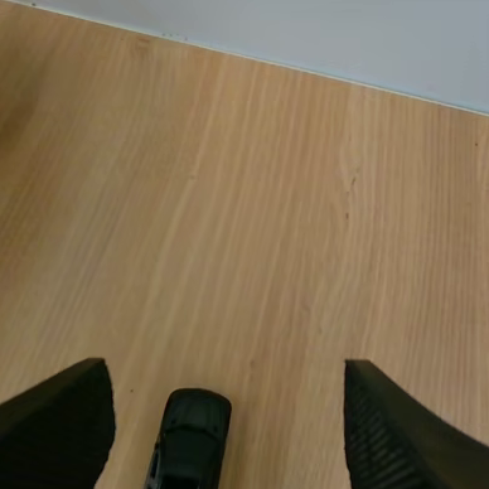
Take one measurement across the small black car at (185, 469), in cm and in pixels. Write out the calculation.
Real span ≈ 2.7 cm
Edge pixels: (150, 463), (220, 476)
Span in pixels = √((220 - 150)² + (476 - 463)²) = 71 px
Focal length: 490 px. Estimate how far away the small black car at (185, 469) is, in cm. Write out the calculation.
Distance from the camera = focal length × real span / span in pixels = 490 × 2.7 / 71 = 18.6 cm
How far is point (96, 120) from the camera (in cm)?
27.0
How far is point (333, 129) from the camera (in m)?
0.288
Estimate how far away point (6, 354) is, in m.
0.212
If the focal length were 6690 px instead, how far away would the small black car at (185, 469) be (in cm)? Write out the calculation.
Distance from the camera = focal length × real span / span in pixels = 6690 × 2.7 / 71 = 254.4 cm
